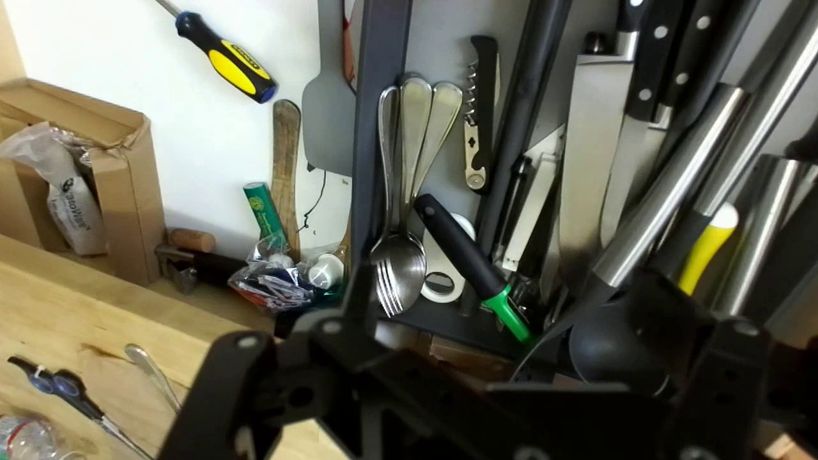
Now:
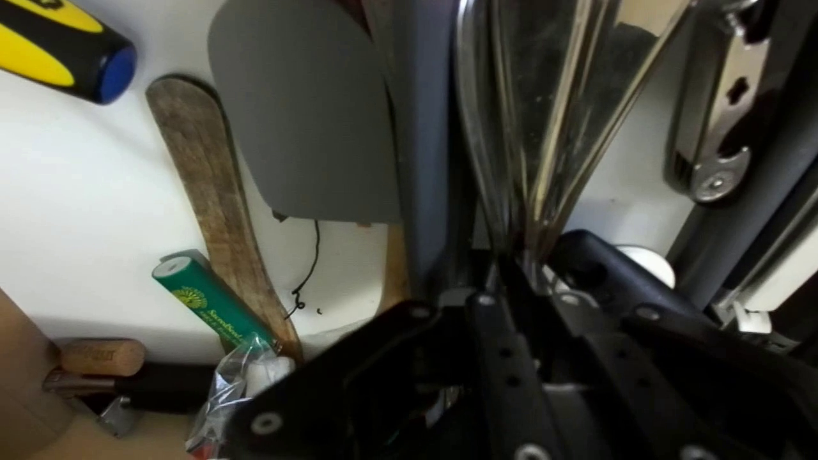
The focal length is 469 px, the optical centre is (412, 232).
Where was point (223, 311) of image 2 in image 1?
[269, 215]
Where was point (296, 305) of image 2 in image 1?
[304, 225]
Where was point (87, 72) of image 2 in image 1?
[260, 91]
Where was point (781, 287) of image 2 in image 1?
[516, 247]
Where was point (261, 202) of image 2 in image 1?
[303, 159]
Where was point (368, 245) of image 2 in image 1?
[344, 194]
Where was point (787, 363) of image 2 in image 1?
on the gripper
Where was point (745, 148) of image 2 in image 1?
[483, 167]
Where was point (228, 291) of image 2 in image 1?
[274, 207]
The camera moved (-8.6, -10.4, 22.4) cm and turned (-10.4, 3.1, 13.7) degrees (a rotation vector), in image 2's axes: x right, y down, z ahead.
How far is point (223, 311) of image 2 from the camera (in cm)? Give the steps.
In image 1: (269, 215)
Lens distortion: small
Corrected for the turn = (269, 215) rotated by (10.4, -3.1, -13.7) degrees = (228, 167)
Parallax in y = 167 - 311 = -144 px
Pixels from centre = 167 - 232 = -65 px
Depth = (focal length · move down - pixels from centre · move ahead) / parallax = (469 · (-10.4) - (-65) · 22.4) / (-144) = (-4877.6 - (-1456)) / (-144) = -3421.6 / (-144) = 23.8 cm
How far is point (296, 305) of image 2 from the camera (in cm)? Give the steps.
In image 1: (304, 225)
Lens distortion: small
Corrected for the turn = (304, 225) rotated by (10.4, -3.1, -13.7) degrees = (266, 169)
Parallax in y = 169 - 305 = -136 px
Pixels from centre = 169 - 232 = -63 px
Depth = (focal length · move down - pixels from centre · move ahead) / parallax = (469 · (-10.4) - (-63) · 22.4) / (-136) = (-4877.6 - (-1411.2)) / (-136) = -3466.4 / (-136) = 25.5 cm
